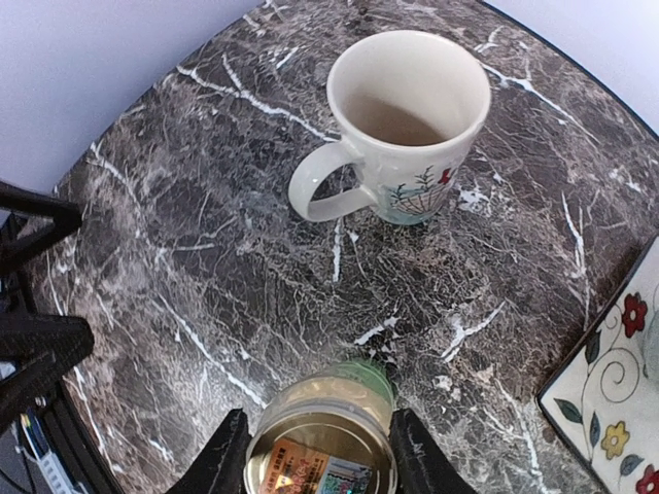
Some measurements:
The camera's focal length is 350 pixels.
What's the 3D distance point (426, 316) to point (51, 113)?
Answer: ~518 mm.
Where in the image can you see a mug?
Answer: (410, 124)
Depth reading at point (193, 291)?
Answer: ~317 mm.
